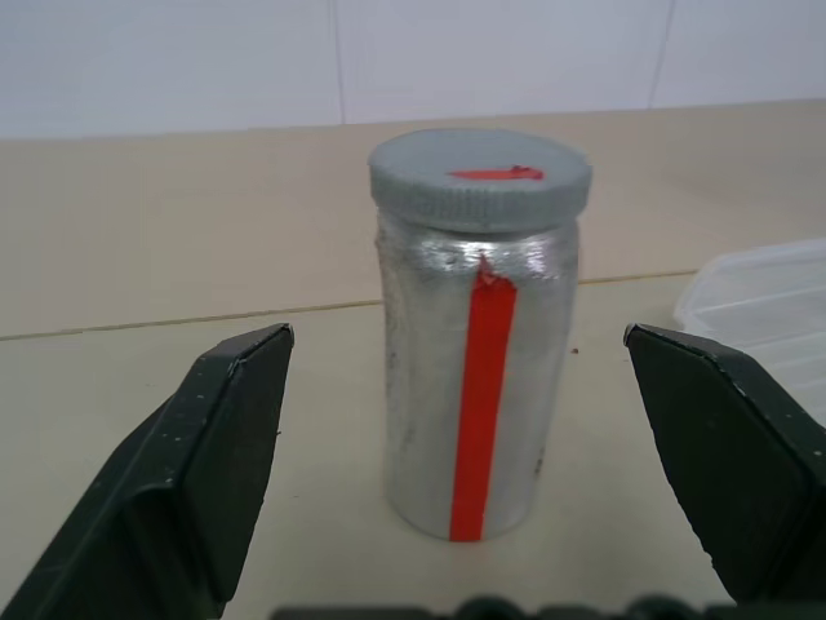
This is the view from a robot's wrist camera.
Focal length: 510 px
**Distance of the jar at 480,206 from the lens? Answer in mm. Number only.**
95

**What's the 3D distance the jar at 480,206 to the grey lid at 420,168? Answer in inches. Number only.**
0.6

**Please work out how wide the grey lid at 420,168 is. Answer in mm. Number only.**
19

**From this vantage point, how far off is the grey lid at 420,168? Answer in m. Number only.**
0.103

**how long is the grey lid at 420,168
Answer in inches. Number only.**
1.9

